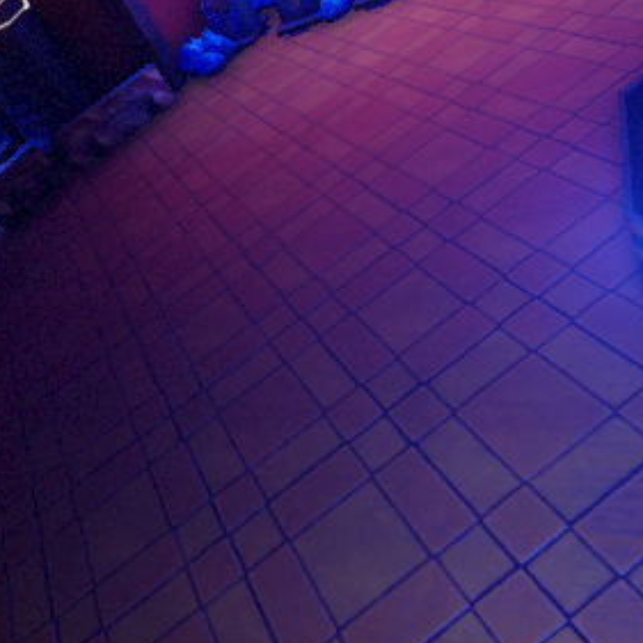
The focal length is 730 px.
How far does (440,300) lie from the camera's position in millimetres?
7639

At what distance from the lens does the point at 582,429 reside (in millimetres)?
6148

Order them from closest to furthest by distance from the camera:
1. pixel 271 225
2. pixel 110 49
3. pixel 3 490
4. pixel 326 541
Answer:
1. pixel 326 541
2. pixel 3 490
3. pixel 271 225
4. pixel 110 49

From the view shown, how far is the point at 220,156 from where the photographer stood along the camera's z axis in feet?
38.8

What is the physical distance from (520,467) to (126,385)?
15.4ft

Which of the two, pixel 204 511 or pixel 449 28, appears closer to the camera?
pixel 204 511

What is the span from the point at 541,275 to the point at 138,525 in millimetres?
4536

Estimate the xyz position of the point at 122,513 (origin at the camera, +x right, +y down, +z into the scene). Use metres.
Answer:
(-2.01, 1.86, 7.50)

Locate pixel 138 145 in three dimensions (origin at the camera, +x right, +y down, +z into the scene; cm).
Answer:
(-360, -346, 1369)

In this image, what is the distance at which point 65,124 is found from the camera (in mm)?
13777

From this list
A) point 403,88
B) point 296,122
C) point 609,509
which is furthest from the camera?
point 296,122

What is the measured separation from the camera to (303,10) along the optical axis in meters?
14.1

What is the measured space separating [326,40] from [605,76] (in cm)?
590

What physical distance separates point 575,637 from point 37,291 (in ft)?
29.4

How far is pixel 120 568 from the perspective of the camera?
7067mm

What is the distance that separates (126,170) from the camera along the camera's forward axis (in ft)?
43.0

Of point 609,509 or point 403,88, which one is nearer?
point 609,509

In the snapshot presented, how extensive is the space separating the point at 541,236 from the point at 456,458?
256 centimetres

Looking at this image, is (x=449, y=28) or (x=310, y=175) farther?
(x=449, y=28)

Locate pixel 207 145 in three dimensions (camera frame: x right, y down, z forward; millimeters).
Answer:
(-2018, -3099, 12370)

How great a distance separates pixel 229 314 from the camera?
890 centimetres

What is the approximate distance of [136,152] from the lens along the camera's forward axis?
44.3ft

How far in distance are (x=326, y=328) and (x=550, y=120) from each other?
3.71 m
